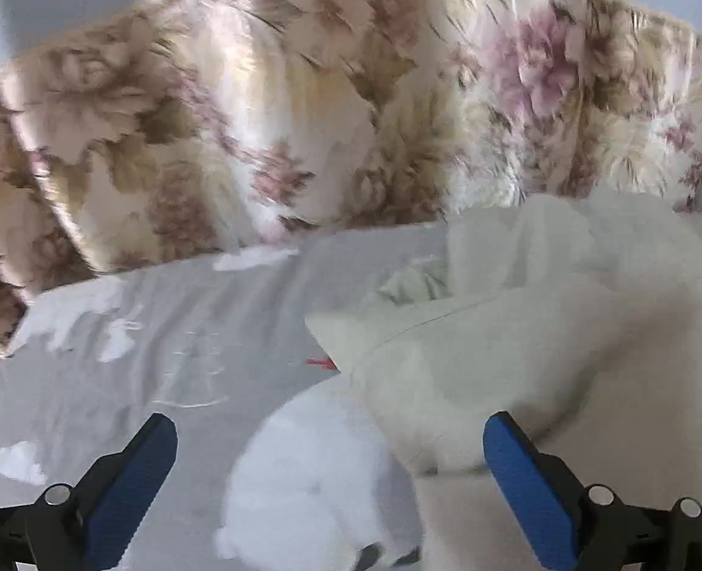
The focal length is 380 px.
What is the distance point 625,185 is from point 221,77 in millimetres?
504

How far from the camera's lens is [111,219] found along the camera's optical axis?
325 millimetres

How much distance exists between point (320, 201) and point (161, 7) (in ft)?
0.815

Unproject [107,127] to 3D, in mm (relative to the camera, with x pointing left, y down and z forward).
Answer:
(232, -159, 286)

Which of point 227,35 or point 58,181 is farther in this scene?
point 58,181

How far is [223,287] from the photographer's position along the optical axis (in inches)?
11.91

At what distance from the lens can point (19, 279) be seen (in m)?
0.329

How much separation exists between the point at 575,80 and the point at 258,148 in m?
0.314

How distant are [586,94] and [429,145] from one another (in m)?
0.227

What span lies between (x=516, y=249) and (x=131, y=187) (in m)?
0.362

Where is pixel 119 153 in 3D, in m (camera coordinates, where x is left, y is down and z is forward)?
(0.228, -0.138, 0.309)

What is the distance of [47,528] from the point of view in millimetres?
44

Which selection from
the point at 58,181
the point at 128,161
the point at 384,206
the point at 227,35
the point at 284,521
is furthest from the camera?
the point at 384,206

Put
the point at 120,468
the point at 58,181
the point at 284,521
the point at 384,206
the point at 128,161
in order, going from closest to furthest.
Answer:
the point at 120,468
the point at 284,521
the point at 58,181
the point at 128,161
the point at 384,206

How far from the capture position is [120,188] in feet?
1.065

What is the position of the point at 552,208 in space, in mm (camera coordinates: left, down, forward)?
(-150, -59, 248)

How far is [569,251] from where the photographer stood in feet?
0.710

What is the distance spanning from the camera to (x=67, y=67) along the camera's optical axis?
0.726ft

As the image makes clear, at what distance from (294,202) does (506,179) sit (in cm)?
23.6

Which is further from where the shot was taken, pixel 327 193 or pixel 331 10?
pixel 327 193

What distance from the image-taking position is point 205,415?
215 mm

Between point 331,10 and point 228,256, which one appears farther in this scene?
point 228,256

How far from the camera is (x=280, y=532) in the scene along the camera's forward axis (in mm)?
161
